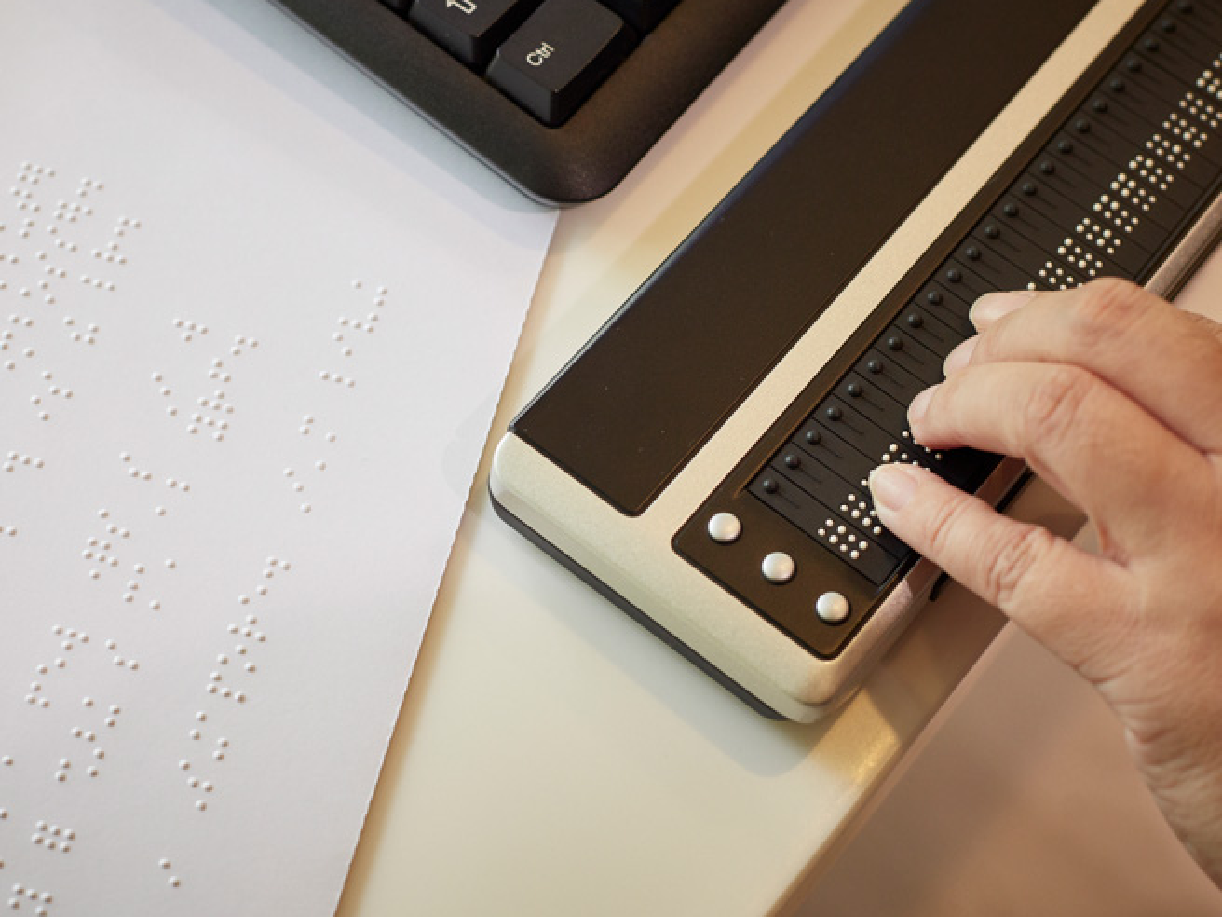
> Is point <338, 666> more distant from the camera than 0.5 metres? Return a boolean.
false
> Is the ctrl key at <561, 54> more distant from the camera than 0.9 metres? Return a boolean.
false
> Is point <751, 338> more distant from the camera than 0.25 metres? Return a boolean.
true
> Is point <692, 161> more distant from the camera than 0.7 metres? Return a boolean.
false
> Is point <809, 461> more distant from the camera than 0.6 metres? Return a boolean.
false
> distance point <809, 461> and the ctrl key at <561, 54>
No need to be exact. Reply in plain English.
Measured point to point, point <809, 461> and the ctrl key at <561, 54> are 10 centimetres apart.
